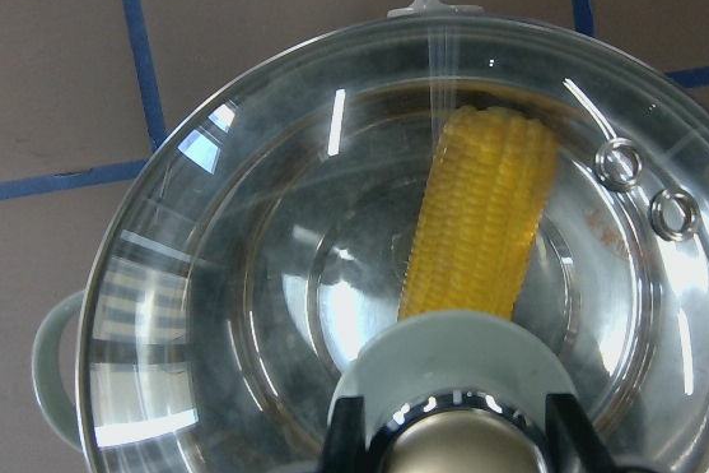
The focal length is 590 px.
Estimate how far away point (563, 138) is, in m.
0.23
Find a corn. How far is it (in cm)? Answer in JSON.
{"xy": [490, 211], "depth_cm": 23.3}
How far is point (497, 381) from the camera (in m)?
0.15
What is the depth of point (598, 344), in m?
0.28
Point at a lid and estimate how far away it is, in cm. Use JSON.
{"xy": [228, 286], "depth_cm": 24.1}
